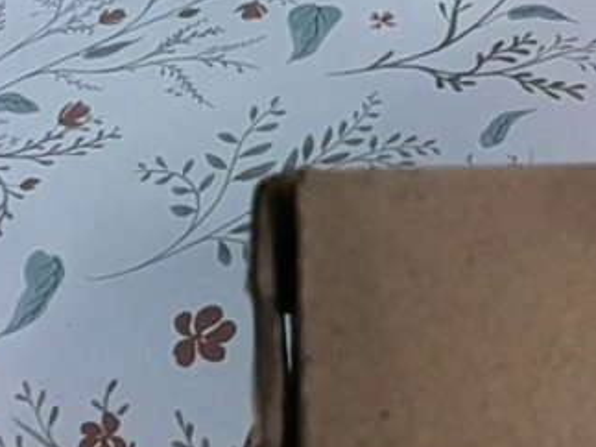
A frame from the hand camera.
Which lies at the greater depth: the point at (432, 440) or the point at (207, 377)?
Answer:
the point at (207, 377)
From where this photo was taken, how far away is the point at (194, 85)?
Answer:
approximately 0.21 m
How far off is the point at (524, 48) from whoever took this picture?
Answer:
approximately 0.21 m
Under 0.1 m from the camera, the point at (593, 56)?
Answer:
no
